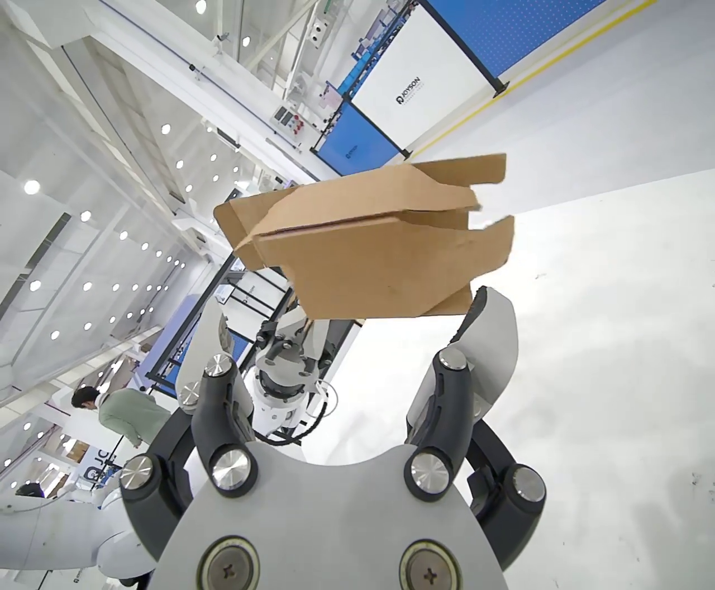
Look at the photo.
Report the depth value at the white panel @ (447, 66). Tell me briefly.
Close to 7.9 ft.
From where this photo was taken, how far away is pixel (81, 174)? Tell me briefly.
Approximately 11.4 ft.
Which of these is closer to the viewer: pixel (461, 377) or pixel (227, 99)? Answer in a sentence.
I'd say pixel (461, 377).
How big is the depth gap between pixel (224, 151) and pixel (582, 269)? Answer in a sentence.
The gap is 16.8 ft.
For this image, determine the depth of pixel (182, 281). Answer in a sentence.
The depth is 19.0 ft.
